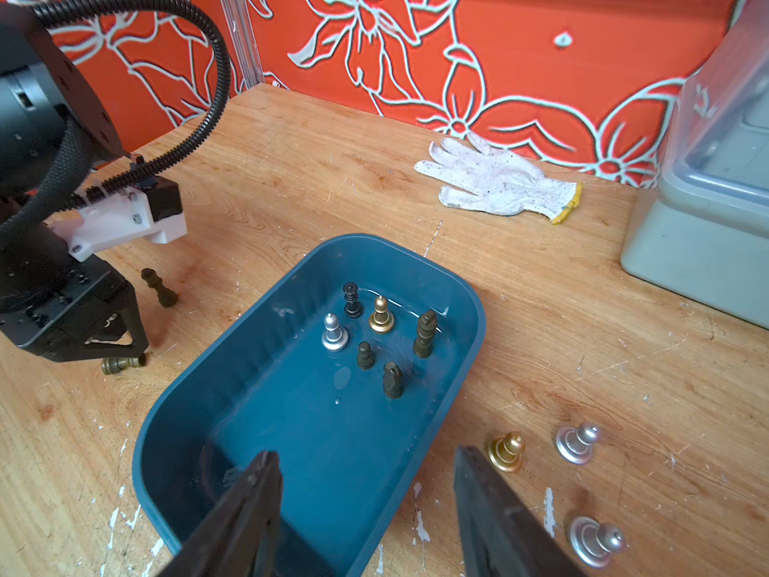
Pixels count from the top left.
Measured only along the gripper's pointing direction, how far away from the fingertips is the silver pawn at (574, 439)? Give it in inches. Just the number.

4.1

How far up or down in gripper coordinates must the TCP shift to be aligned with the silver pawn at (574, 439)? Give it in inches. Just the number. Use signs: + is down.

4.6

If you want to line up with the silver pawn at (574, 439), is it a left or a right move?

right

